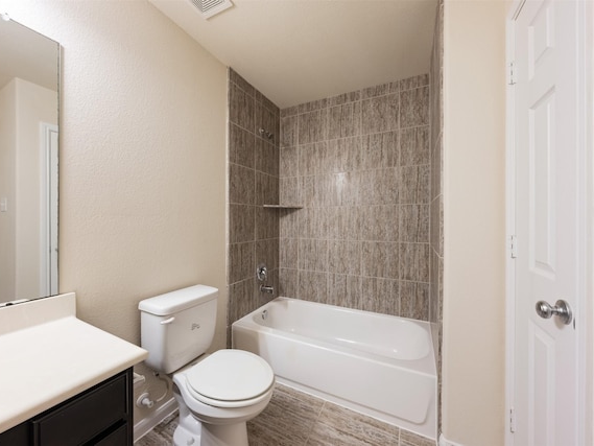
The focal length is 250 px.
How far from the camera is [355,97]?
233 cm

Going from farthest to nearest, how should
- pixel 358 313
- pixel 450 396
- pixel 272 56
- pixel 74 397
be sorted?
pixel 358 313
pixel 272 56
pixel 450 396
pixel 74 397

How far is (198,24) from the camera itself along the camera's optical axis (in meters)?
1.54

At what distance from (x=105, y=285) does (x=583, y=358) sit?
1800 mm

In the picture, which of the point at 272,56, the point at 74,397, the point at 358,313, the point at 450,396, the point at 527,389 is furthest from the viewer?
the point at 358,313

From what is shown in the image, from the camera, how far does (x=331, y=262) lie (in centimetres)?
246

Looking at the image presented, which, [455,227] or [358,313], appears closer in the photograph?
[455,227]

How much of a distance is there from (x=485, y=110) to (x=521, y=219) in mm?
534

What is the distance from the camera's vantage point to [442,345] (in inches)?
48.5

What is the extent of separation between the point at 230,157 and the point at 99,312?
4.24ft

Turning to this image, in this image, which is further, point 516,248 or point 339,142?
point 339,142

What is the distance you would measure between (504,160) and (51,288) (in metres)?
2.05

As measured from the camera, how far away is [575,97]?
2.19ft

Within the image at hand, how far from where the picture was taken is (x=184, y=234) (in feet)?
5.35

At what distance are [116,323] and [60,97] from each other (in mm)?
1069

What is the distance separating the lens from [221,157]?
75.7 inches

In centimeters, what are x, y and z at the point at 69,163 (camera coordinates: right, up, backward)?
(-100, 26, -111)

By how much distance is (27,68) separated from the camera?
1021mm

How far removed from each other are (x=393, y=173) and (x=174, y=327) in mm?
1992

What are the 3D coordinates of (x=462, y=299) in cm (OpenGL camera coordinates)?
(80, -37, -118)

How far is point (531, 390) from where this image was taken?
923 mm

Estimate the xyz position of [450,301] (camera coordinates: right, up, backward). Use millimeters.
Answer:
(756, -384, -1197)

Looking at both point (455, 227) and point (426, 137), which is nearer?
point (455, 227)
